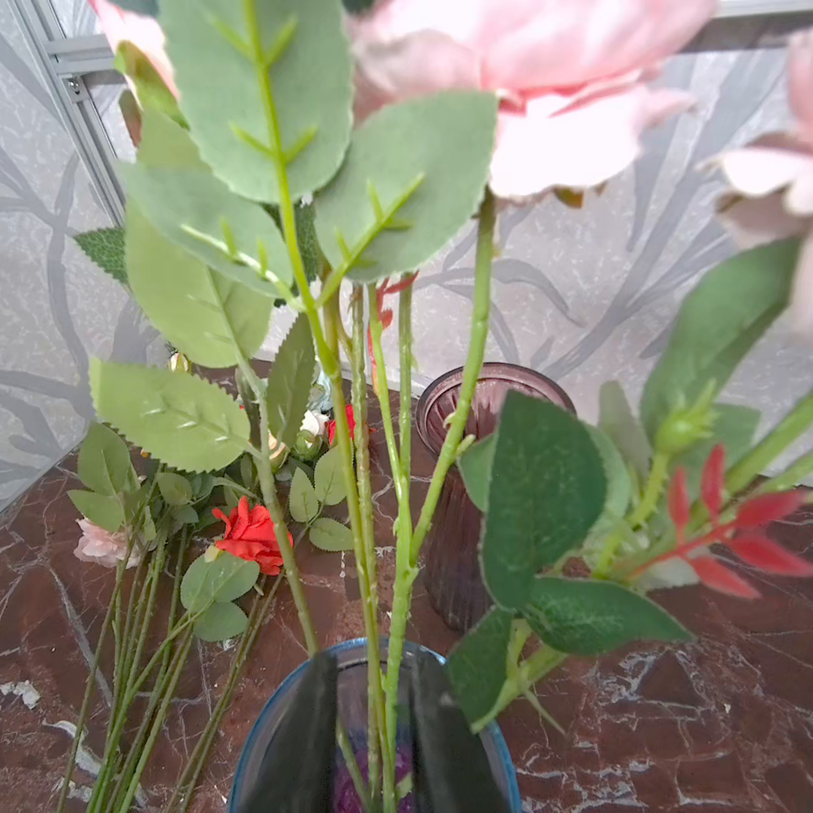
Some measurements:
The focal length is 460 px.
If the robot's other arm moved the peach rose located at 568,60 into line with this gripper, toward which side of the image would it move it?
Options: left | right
left

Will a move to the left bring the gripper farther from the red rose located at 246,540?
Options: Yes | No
No

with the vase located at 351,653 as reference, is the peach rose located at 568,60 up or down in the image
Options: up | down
up

